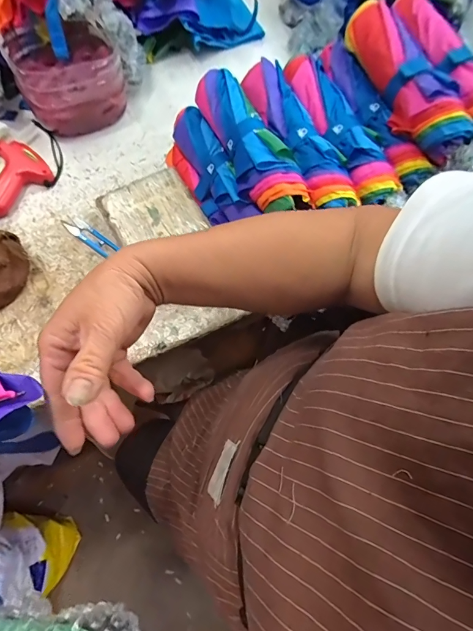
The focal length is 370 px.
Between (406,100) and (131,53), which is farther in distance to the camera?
(131,53)

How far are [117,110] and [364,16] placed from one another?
1.277 feet

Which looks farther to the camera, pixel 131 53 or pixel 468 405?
pixel 131 53

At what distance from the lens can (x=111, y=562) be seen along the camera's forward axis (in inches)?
41.95

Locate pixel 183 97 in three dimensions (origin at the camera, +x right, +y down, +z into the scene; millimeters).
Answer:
(-95, -392, 690)

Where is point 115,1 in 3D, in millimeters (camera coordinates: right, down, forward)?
(-203, -524, 653)

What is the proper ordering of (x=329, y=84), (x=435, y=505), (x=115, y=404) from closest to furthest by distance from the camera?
(x=435, y=505) < (x=115, y=404) < (x=329, y=84)

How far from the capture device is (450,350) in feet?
0.591

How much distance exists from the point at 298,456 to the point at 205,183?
40.6 centimetres

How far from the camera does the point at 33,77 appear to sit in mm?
551

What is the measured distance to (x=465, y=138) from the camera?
41.7cm

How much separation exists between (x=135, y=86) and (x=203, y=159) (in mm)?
272

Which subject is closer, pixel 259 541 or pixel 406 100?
pixel 259 541

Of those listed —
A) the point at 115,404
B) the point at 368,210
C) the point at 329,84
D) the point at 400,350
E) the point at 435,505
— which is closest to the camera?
the point at 435,505

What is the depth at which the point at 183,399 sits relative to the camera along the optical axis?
1.083 m

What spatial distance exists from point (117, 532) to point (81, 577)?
0.148 metres

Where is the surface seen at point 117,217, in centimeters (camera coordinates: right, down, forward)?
(-16.6, -13.4, 52.1)

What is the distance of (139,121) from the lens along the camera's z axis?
66.3 cm

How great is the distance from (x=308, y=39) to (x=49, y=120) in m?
0.492

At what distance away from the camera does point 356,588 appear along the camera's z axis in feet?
0.521

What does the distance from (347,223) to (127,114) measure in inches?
20.78

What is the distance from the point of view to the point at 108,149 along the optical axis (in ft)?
2.064

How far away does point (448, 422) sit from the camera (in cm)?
16.9
